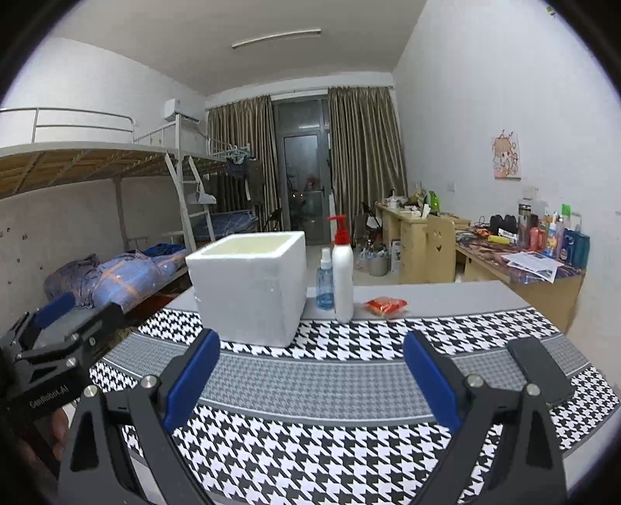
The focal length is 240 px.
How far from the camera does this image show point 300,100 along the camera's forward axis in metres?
3.38

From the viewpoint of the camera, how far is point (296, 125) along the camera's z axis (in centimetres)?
359.2

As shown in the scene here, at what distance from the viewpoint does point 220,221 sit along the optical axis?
3478 millimetres

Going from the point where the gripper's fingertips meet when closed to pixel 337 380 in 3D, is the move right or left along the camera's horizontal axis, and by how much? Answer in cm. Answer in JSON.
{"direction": "right", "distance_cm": 3.5}

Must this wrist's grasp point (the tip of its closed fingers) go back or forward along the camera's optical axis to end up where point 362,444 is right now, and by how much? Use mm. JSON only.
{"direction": "forward", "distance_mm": 68}

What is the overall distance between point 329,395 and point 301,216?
3936mm

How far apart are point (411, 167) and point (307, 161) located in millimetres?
1723

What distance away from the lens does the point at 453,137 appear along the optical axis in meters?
1.69

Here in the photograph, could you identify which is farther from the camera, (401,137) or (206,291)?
(401,137)

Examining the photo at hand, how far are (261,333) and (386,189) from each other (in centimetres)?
372.0

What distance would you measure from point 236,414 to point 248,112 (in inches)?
170.51

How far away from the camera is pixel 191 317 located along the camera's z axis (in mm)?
489

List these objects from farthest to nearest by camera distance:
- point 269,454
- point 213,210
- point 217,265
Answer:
point 213,210 > point 217,265 > point 269,454

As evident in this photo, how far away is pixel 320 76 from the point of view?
313.2cm

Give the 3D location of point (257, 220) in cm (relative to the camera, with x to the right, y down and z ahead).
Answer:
(-89.0, -73.5, 382.3)

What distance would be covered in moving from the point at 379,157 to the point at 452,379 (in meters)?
3.95

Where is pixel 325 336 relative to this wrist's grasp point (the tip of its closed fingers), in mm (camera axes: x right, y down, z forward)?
(25, 90, 278)

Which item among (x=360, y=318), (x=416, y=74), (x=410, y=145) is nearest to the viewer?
(x=360, y=318)

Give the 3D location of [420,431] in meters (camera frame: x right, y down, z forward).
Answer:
(0.123, 0.187, 0.197)

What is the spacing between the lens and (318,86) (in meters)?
3.19

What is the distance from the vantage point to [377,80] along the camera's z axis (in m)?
3.04

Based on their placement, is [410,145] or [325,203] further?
[325,203]

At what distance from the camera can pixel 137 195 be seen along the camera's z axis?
221.7 centimetres

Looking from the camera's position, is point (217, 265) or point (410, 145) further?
point (410, 145)

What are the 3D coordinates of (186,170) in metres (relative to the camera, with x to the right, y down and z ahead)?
(-1.703, -1.279, 2.745)

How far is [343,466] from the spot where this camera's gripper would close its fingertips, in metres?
0.17

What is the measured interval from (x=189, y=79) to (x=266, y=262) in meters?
4.18
